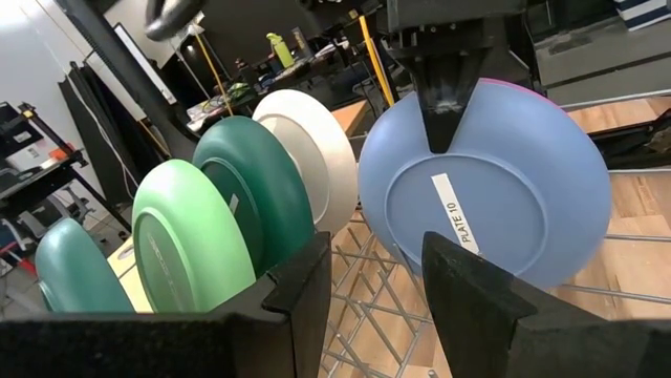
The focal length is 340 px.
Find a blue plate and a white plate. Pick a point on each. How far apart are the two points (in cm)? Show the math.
Blue plate: pixel (511, 193), depth ≈ 23.3 cm
White plate: pixel (291, 114), depth ≈ 43.5 cm
Gap in the image plane ≈ 20.5 cm
Depth gap = 43.5 - 23.3 = 20.2 cm
Total distance = √(gap in the image plane² + depth gap²) = √(20.5² + 20.2²) = 28.8 cm
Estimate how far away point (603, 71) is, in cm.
203.2
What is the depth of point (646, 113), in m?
0.462
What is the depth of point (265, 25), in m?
2.892
